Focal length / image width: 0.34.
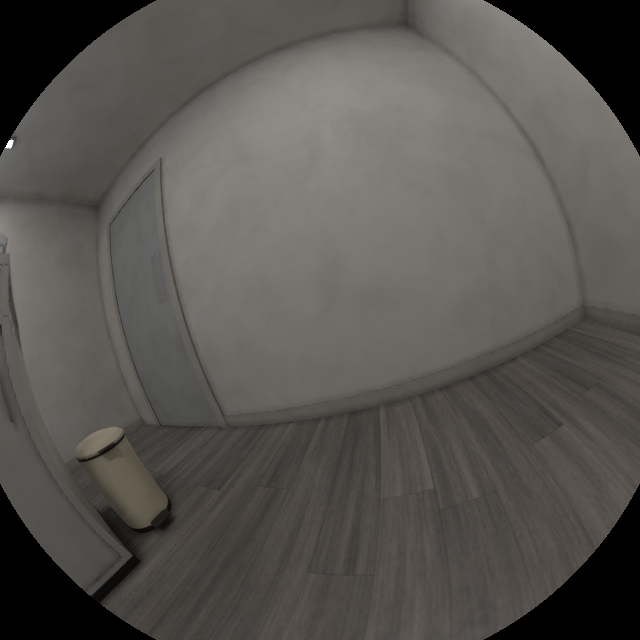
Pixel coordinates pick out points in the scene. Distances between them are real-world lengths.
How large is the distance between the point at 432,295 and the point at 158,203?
1.776 metres

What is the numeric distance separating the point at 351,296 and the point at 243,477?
2.894ft

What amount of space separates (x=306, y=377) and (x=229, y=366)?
44.8 cm

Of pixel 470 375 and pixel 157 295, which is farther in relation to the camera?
pixel 157 295

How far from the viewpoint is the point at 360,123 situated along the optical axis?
0.752 m

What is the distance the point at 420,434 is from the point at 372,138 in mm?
1281

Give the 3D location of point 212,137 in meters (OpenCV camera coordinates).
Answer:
(-0.699, -1.186, 0.927)

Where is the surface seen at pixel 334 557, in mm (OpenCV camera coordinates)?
(33, 541, 277)

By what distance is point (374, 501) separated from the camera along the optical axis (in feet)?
1.402

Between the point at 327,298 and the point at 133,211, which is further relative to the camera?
the point at 133,211

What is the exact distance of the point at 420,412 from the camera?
75.7 cm

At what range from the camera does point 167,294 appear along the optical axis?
3.753 feet

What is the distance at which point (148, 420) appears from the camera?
1505mm

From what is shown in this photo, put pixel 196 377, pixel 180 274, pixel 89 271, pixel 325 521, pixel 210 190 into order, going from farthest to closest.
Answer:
pixel 89 271 > pixel 196 377 > pixel 180 274 > pixel 210 190 > pixel 325 521

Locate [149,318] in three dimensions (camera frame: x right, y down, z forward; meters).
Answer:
(-1.231, -0.011, 1.227)

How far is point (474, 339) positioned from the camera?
807 mm

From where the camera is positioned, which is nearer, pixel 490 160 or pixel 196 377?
pixel 490 160

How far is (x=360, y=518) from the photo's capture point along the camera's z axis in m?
0.383

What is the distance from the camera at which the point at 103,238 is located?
4.419 ft

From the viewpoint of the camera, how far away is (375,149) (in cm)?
76.8

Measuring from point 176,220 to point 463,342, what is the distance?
5.700 feet

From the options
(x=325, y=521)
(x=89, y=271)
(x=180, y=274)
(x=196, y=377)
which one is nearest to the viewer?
(x=325, y=521)

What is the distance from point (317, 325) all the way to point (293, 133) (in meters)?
1.016
